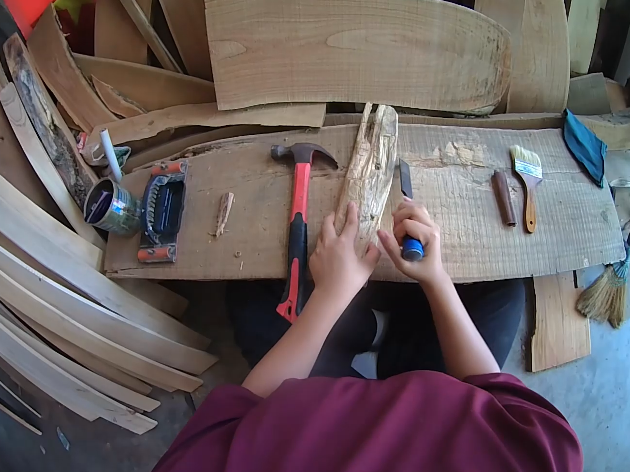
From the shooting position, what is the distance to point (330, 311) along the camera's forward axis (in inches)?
16.59

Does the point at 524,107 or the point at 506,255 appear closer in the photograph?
the point at 506,255

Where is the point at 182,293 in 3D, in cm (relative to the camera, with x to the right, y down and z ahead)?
(-40.8, 17.0, 83.5)

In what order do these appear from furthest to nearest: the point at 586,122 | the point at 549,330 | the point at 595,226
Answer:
the point at 549,330 → the point at 586,122 → the point at 595,226

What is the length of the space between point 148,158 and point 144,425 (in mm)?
803

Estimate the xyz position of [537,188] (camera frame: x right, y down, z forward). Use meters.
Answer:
(0.465, -0.111, 0.491)

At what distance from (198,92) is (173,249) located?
39.2cm

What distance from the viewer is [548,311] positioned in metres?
0.66

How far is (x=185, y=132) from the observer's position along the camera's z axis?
0.67 m

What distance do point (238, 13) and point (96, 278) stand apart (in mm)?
653

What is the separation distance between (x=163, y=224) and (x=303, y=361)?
1.284 feet

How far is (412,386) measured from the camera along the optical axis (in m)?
0.27

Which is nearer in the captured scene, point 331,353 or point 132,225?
point 132,225

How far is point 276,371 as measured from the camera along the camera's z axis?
415 millimetres

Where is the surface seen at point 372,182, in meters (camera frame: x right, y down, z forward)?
(0.099, -0.094, 0.502)

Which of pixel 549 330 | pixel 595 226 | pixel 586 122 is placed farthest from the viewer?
pixel 549 330

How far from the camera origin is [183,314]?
0.83 m

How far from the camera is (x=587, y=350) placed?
59.0 centimetres

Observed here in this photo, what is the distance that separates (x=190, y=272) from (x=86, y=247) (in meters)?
0.32

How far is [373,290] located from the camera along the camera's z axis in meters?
0.68

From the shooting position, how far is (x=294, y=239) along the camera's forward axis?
0.51m

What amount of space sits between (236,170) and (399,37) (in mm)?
435
